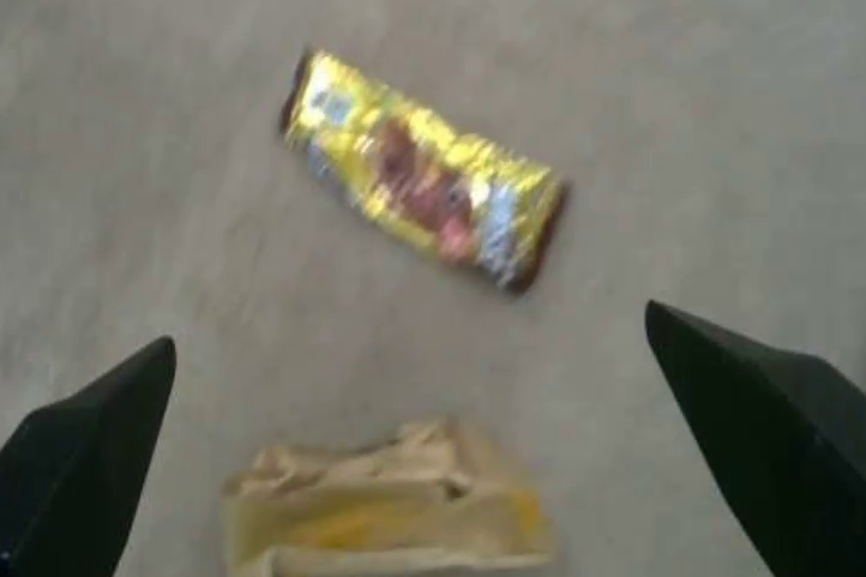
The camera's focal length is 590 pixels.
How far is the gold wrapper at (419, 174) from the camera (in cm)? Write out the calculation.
Physical size ≈ 20.4 cm
Opposite edges: (285, 104), (545, 241)
Apparent size = √((545 − 285)² + (241 − 104)²) = 294 px
Distance from the camera = focal length × physical size ÷ apparent size = 590 × 20.4 ÷ 294 = 40.9 cm
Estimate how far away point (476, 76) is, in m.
0.452
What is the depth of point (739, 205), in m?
0.411
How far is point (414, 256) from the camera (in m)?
0.407
